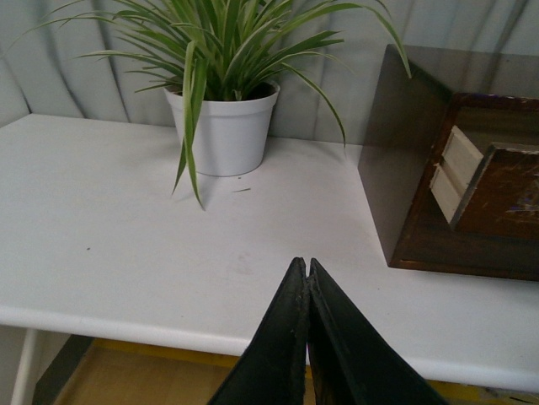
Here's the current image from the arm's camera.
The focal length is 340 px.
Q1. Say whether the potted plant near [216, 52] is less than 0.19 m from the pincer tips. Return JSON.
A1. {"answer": false}

